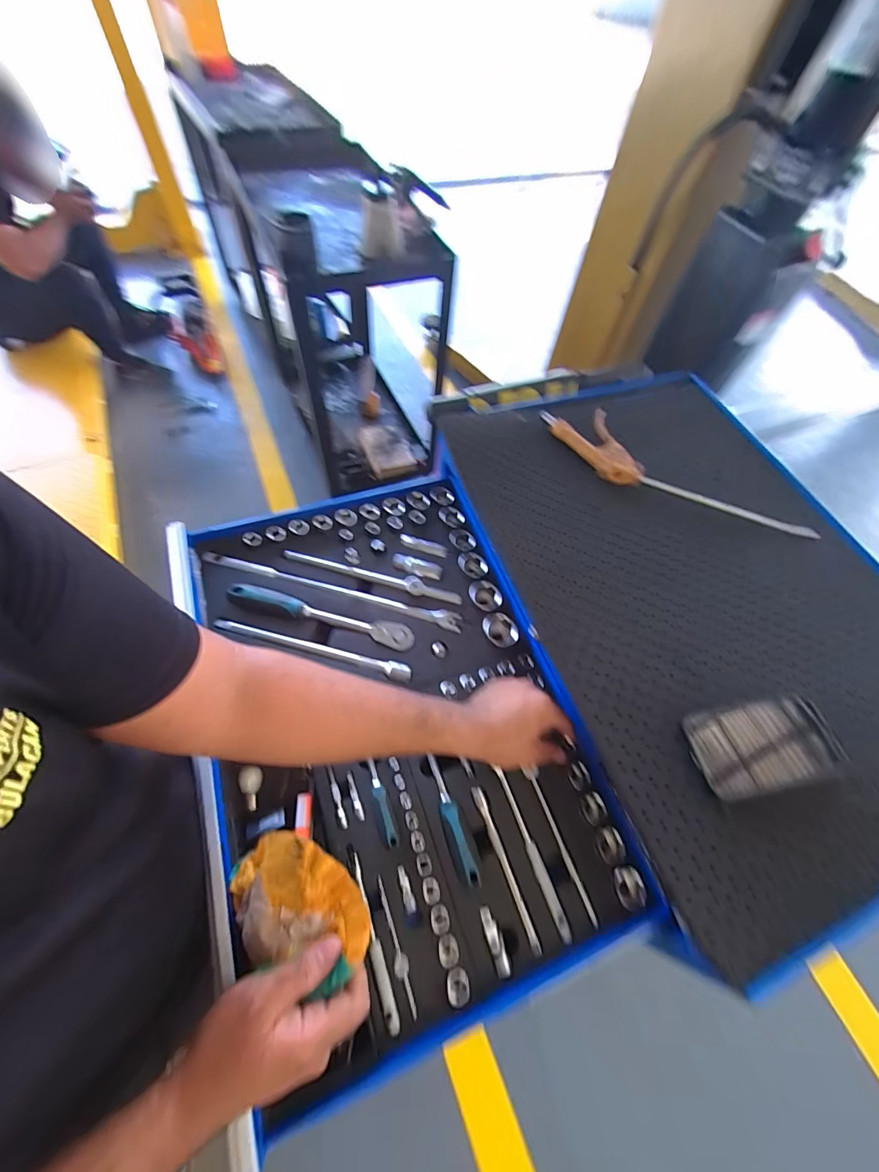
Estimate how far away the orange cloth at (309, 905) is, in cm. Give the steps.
Edge pixels: (236, 867), (361, 966)
Actual span ~ 13.6 cm
Span in pixels = sqrt((361 - 236)**2 + (966 - 867)**2) = 159 px
Focal length ~ 420 px
Distance from the camera = focal length * actual span / span in pixels = 420 * 13.6 / 159 = 35.9 cm
